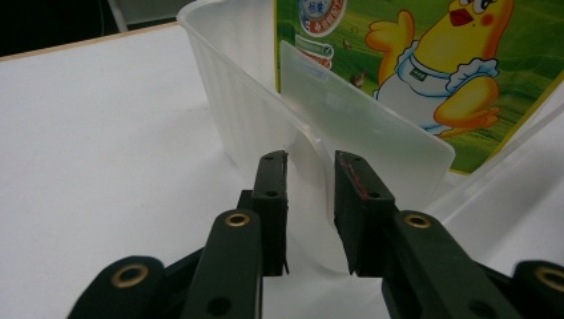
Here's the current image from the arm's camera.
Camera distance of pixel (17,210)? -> 16.9 cm
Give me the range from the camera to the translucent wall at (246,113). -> 11.6 cm
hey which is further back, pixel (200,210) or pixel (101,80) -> pixel (101,80)
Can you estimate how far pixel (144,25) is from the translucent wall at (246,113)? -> 165.9 cm
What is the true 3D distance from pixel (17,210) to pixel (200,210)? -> 10.7 cm
